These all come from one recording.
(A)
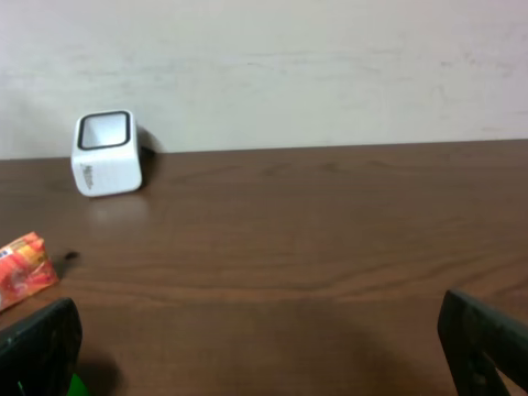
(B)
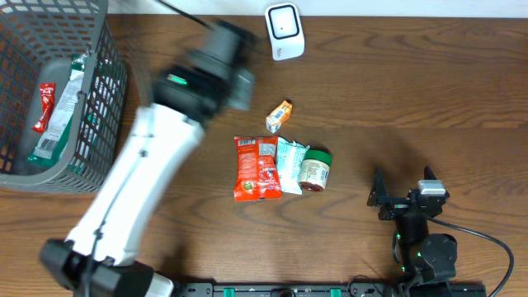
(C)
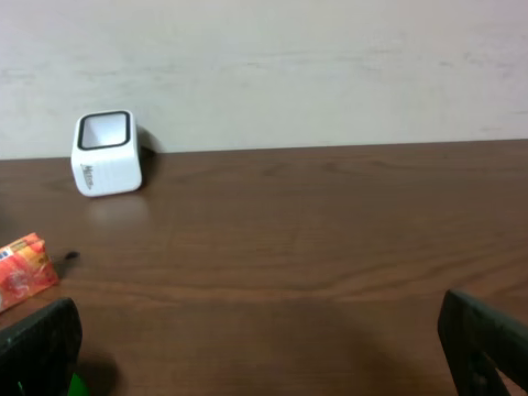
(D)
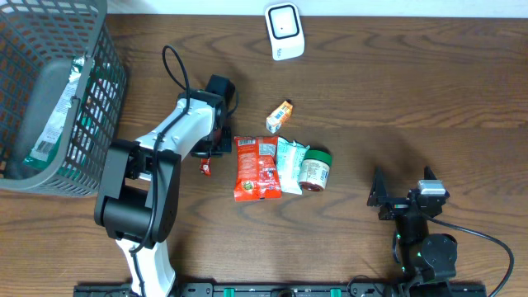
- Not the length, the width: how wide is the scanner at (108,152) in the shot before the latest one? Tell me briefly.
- About 90 millimetres, judging by the image.
